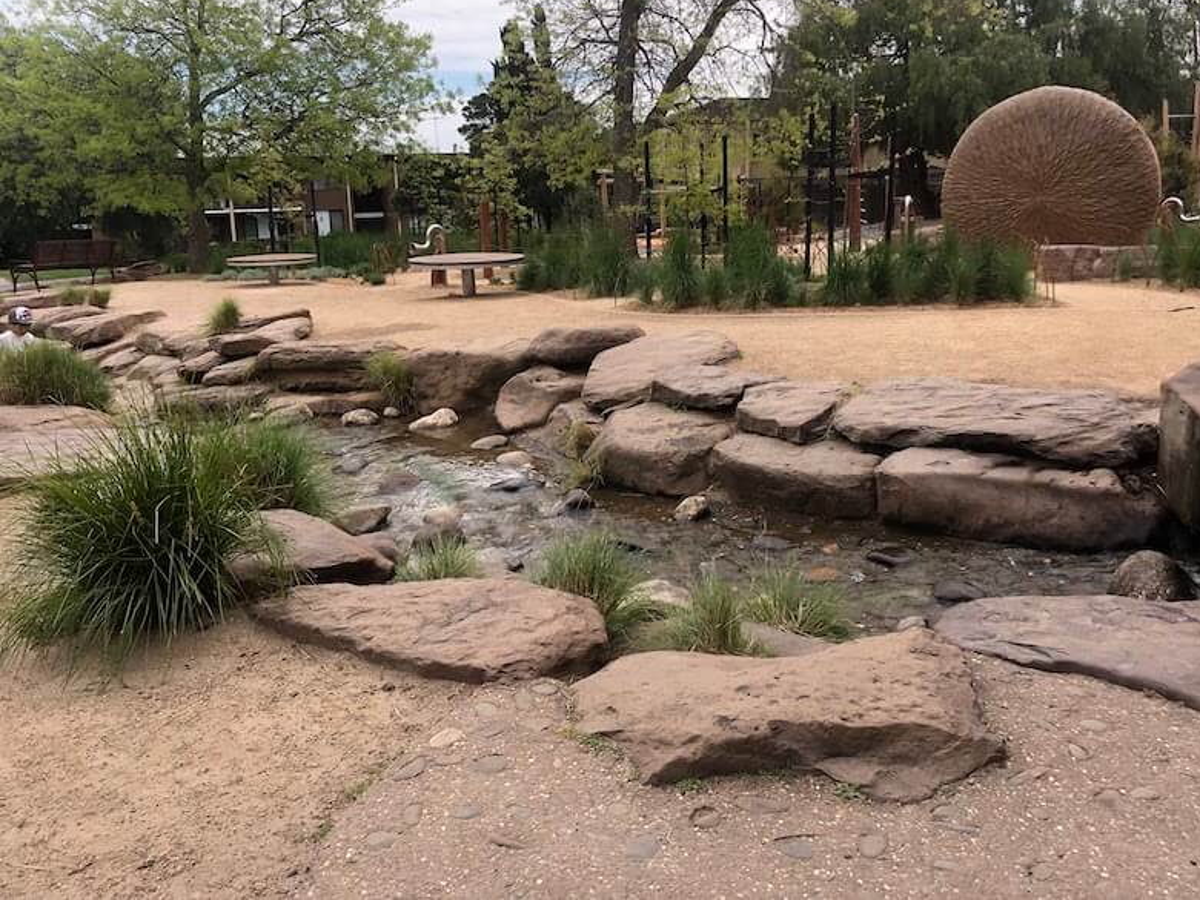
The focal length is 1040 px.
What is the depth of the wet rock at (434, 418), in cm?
769.5
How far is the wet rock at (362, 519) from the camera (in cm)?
521.5
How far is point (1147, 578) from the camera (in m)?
3.97
